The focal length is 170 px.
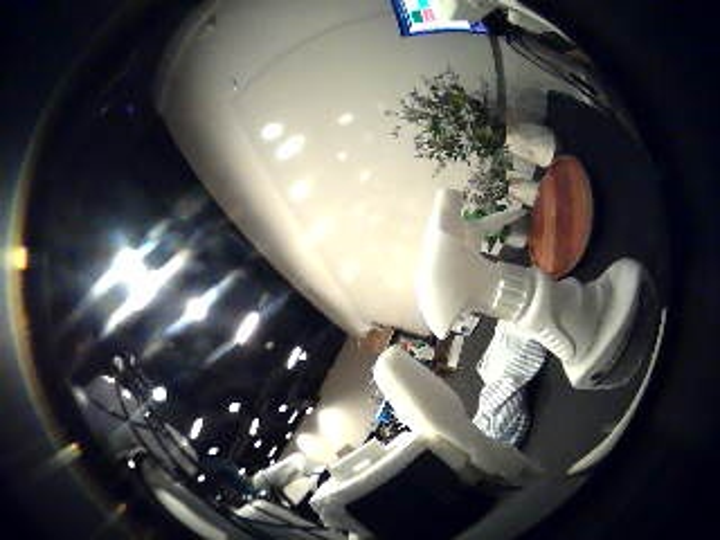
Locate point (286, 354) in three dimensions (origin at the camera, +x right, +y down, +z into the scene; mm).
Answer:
(-1790, 2137, 3719)

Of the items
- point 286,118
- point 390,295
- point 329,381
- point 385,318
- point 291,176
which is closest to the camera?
point 286,118

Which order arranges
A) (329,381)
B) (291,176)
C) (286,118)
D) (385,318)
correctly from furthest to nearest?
(329,381)
(385,318)
(291,176)
(286,118)

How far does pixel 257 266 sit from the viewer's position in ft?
10.08

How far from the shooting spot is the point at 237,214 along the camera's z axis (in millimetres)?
2053

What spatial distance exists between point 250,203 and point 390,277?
1.74 meters

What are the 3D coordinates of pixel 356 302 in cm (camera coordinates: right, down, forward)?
(-4.9, 48.9, 232.3)

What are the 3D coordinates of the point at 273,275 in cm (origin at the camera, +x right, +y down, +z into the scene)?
(-182.8, 18.3, 338.1)

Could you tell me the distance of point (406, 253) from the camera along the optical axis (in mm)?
1174

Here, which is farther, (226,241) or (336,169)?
(226,241)

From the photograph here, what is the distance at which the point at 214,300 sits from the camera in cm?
238.9

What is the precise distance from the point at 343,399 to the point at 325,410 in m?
0.70

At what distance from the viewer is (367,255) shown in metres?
1.38

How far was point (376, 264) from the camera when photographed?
4.670 ft

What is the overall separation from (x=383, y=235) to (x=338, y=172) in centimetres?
49.1

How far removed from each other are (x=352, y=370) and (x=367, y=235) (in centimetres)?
512.8

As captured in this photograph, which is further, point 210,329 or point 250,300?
point 250,300

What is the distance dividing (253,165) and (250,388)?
416.4cm

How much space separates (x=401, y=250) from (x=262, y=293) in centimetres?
311.4

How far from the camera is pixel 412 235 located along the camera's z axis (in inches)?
40.24

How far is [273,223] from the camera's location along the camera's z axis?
180.8 cm

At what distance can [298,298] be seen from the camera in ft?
13.08

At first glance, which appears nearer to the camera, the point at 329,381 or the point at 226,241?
the point at 226,241
